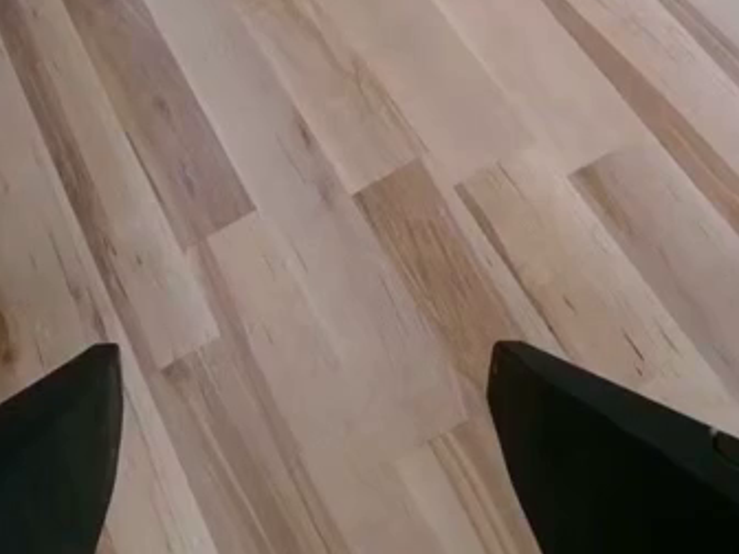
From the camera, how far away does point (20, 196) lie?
14.59 inches

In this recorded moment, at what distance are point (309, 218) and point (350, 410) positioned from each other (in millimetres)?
95

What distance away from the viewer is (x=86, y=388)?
0.273 ft

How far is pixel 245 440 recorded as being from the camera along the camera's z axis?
328 millimetres

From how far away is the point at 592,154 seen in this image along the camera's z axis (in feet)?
1.155

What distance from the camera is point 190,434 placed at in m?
0.330

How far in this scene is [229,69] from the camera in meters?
0.382

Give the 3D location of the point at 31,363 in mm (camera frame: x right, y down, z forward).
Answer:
(-173, 45, 345)

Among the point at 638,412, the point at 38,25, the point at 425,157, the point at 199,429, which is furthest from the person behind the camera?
the point at 38,25

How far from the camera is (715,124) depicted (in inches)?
13.83

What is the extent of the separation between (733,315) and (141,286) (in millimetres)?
268

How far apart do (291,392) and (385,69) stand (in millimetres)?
173

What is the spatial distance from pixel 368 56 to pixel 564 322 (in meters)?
0.167

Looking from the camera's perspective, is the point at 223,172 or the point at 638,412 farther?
the point at 223,172

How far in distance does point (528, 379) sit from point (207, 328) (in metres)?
0.264

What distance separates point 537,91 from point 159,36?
0.209 m

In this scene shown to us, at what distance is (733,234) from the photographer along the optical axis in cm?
33.7

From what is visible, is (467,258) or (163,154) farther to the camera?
(163,154)

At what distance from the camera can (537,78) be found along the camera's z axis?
1.199 ft

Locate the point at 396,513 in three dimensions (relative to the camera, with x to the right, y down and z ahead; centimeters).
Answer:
(1.0, 10.1, 31.5)

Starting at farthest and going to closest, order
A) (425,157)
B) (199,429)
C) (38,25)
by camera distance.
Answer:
(38,25), (425,157), (199,429)

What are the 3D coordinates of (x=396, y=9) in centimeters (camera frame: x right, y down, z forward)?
(1.4, -14.3, 38.3)

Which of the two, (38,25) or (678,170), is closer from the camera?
(678,170)
